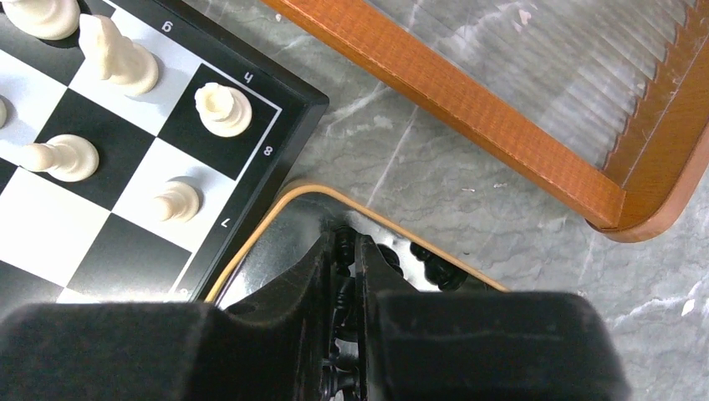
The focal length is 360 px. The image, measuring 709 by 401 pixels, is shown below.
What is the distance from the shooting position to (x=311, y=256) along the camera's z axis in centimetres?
12.1

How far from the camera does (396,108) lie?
0.540 feet

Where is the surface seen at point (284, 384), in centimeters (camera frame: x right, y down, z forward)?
(-1.3, 3.2, 6.1)

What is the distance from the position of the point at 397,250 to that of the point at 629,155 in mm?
125

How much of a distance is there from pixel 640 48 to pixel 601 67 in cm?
2.6

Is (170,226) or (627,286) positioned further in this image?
(627,286)

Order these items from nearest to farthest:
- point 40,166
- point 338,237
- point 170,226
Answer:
point 40,166
point 170,226
point 338,237

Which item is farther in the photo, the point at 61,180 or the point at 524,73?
the point at 524,73

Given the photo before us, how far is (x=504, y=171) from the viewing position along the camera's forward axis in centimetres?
17.9

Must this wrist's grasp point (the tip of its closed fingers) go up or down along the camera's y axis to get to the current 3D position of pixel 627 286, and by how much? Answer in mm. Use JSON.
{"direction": "down", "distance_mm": 31}

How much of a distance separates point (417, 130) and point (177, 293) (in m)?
0.12

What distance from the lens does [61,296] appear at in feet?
0.42

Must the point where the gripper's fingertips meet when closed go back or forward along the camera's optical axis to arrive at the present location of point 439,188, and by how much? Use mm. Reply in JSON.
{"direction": "forward", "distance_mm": 24}

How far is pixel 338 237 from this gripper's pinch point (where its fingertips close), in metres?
0.01

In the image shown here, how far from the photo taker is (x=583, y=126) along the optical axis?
18.5 cm

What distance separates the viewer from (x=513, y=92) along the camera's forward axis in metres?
0.17

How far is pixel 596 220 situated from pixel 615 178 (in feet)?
0.10

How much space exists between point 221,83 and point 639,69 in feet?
0.68

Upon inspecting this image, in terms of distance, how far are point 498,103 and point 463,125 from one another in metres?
0.02

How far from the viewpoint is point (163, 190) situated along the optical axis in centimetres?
12.7

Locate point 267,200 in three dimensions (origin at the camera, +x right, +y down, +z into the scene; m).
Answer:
(-0.037, 0.001, 0.141)

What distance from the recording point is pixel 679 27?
191mm

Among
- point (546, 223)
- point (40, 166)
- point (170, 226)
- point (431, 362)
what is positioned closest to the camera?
point (431, 362)

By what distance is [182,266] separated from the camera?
5.38 inches

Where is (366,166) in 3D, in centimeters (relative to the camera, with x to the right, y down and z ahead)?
(0.2, -1.5, 16.5)

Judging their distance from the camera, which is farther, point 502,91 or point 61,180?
point 502,91

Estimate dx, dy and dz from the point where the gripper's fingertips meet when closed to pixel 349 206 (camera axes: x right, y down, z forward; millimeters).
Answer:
(1, -15, 13)
